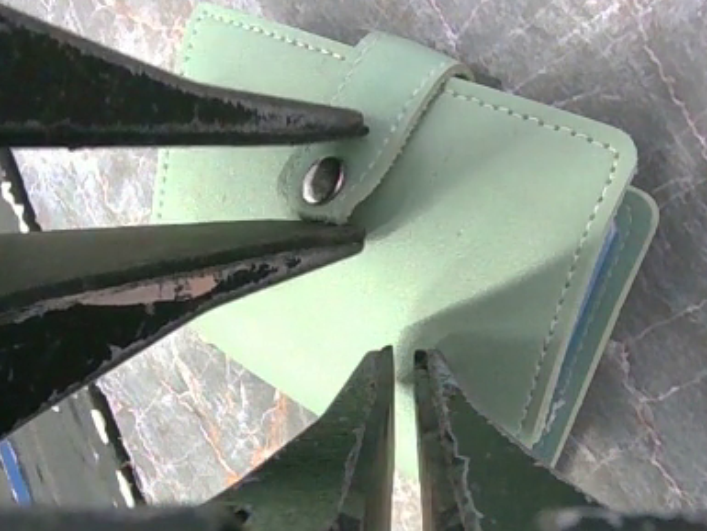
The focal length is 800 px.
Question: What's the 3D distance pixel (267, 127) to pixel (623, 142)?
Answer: approximately 5.7 centimeters

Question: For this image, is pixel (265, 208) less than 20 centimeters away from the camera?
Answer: yes

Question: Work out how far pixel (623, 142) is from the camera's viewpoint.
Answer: approximately 12.7 centimeters

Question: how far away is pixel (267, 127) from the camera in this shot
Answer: approximately 12.6 centimeters

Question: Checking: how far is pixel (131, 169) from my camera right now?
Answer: approximately 22.8 centimeters

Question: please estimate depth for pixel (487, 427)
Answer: approximately 10.2 centimeters

